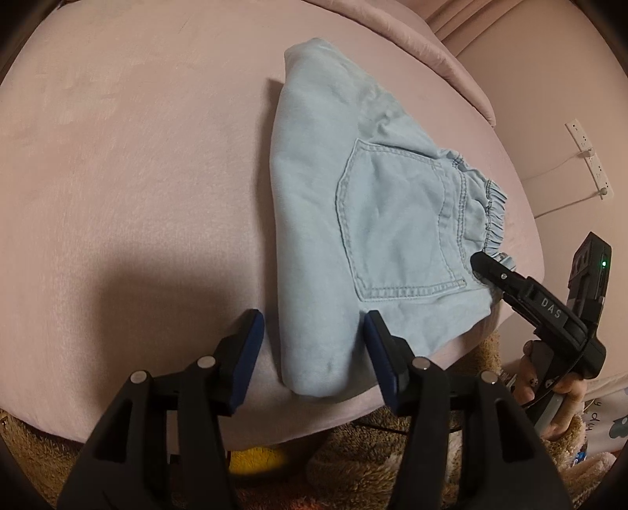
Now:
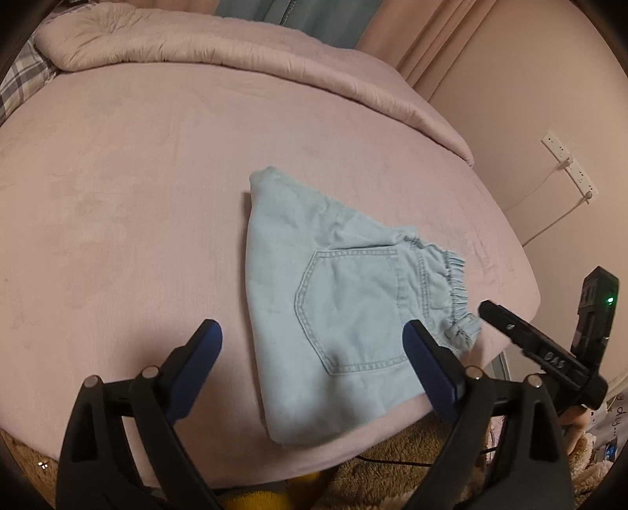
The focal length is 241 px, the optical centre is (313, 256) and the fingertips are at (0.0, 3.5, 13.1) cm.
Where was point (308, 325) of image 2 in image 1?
[347, 227]
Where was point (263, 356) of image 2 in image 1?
[292, 262]
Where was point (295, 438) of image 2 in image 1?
[325, 387]
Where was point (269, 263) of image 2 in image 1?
[311, 136]
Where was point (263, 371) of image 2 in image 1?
[291, 285]
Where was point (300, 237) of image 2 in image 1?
[349, 116]
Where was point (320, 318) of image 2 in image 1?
[357, 222]
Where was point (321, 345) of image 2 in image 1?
[355, 259]
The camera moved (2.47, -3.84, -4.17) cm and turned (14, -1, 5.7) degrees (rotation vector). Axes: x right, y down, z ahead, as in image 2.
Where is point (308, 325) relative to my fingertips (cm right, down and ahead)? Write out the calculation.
In image 1: (347, 227)
Lens distortion: small
With the camera's turn undone = (347, 227) rotated by (-14, 1, -5.7) degrees = (351, 283)
Shift in x = 351 - 308 = 43 px
Pixels from centre = 351 - 313 = 38 px
Depth = (focal length × move right - pixels from centre × move ahead) / shift = (241 × 2.47 - 38 × (-4.17)) / 43 = (595.27 - (-158.46)) / 43 = 753.73 / 43 = 17.5 cm
Right of the camera = (x - centre x) × depth / focal length = (308 - 313) × 17.5 / 241 = -0.4 cm
Down from the camera = (y - centre y) × depth / focal length = (325 - 256) × 17.5 / 241 = 5.0 cm
From the fingertips = (right, down, depth) - fingertips = (-0.4, 5.0, 17.5) - (0.0, 3.5, 13.1) = (-0.4, 1.5, 4.4) cm
Is that point where the fingertips would close? no
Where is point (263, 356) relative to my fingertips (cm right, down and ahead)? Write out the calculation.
In image 1: (292, 262)
Lens distortion: too large to triangulate
Depth ≈ 14.7 cm
Right of the camera ≈ -3.3 cm
Down from the camera ≈ 6.6 cm
From the fingertips = (right, down, depth) - fingertips = (-3.3, 6.6, 14.7) - (0.0, 3.5, 13.1) = (-3.3, 3.1, 1.6) cm
Is that point where the fingertips would close? no
